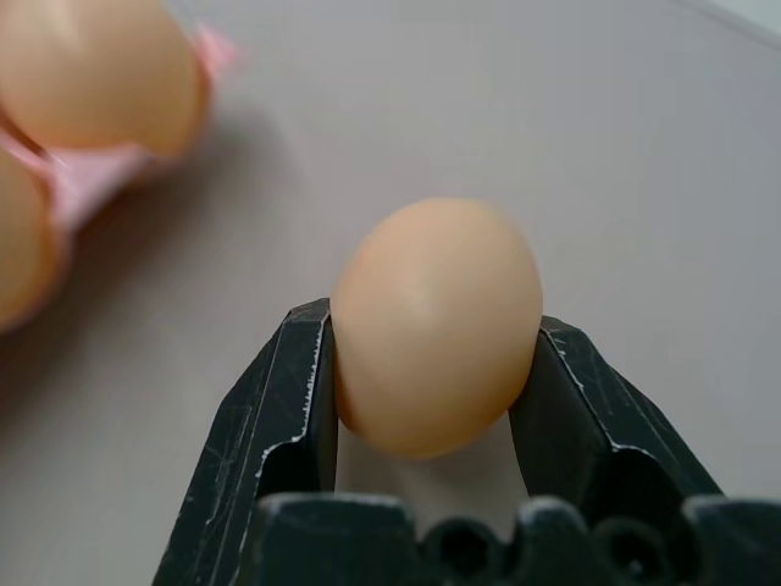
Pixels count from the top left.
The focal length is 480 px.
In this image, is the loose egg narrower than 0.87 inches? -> No.
